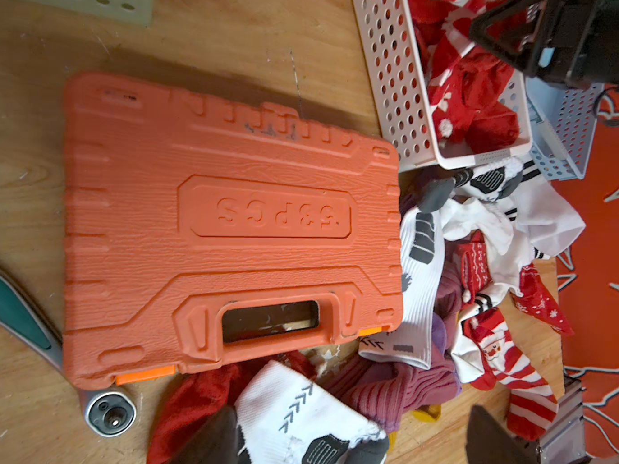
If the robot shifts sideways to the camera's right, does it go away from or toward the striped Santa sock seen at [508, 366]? toward
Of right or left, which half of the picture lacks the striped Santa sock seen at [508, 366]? left
